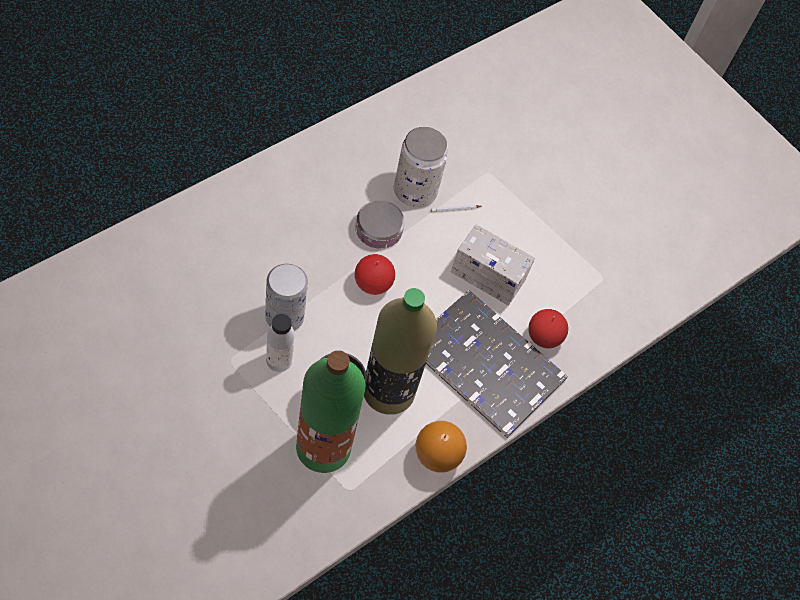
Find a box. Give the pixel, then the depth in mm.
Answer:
(492, 264), 1869 mm

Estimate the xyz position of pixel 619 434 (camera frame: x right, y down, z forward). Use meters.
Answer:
(0.538, 0.330, 2.696)

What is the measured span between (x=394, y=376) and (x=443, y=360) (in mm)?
188

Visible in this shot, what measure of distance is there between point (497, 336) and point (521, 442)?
838 mm

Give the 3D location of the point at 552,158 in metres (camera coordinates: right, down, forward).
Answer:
(0.291, -0.270, 2.096)

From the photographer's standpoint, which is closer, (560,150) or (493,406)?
(493,406)

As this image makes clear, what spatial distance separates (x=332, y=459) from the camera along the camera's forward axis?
1683 mm

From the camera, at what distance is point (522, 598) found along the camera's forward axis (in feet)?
8.09

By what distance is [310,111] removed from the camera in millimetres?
3069

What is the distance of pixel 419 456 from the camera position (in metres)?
1.72

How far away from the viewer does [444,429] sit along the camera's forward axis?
5.616 feet

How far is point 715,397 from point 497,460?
0.60 meters

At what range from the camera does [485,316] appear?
1891mm

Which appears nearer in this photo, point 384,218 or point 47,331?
point 47,331

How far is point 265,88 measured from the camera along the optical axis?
309.0 centimetres

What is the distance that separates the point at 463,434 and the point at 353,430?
19.7 cm

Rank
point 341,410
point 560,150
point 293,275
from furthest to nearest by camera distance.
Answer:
point 560,150 > point 293,275 > point 341,410

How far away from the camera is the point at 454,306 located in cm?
189.3
